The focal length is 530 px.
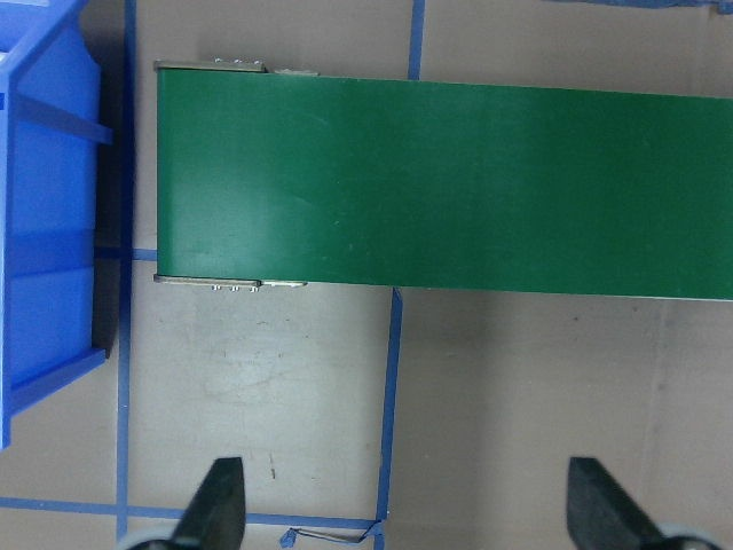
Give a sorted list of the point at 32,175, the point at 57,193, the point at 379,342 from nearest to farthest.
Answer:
the point at 32,175 < the point at 57,193 < the point at 379,342

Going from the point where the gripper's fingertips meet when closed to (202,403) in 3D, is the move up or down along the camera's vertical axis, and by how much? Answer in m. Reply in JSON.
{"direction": "down", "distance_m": 0.057}

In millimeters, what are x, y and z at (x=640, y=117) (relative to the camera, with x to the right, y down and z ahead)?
(199, -117, 389)

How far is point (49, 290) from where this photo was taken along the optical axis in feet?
1.284

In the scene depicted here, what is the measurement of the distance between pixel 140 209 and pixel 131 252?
3.9 centimetres

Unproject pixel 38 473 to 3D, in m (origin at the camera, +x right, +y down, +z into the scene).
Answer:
(-0.303, 0.180, 0.483)

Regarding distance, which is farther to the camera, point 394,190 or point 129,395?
point 129,395

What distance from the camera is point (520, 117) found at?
0.388 m

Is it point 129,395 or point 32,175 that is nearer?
point 32,175

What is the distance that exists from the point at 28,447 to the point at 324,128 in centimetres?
39.4

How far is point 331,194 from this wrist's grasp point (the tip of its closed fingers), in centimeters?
26.3

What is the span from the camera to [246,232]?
1.291ft

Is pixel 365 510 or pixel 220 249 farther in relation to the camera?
pixel 365 510

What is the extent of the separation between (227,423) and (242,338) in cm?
8.0

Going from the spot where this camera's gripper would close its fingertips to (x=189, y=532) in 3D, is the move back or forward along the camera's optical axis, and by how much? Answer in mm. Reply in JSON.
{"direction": "back", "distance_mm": 50}

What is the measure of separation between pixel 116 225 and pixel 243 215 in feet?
0.470

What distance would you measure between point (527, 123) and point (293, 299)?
23.9cm

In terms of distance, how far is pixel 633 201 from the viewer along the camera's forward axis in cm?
39.6

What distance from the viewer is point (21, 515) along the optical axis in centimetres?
48.8

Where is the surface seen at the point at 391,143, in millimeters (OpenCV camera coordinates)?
(16, -98, 389)

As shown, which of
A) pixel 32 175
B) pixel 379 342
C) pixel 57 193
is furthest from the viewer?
pixel 379 342

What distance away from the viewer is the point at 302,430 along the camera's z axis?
18.98 inches

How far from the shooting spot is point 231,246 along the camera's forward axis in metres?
0.394

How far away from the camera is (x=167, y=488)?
1.597ft

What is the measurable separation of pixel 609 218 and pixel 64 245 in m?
0.415

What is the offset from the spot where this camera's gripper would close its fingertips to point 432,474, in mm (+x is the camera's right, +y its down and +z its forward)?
(45, 124, 328)

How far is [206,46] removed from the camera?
0.444 m
